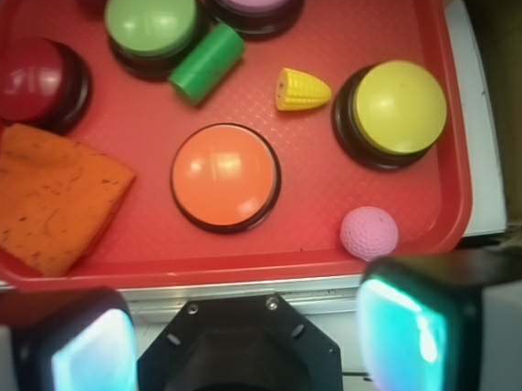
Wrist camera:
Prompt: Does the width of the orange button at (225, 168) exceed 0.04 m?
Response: Yes.

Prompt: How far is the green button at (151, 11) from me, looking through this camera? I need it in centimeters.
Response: Looks like 22.0 cm.

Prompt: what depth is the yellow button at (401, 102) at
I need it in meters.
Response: Depth: 0.215 m.

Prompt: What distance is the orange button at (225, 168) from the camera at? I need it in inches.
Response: 8.4 in or so.

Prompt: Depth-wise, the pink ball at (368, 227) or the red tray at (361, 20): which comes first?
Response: The pink ball, it seems.

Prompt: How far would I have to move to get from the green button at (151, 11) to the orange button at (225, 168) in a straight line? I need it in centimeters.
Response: They're about 13.4 cm apart.

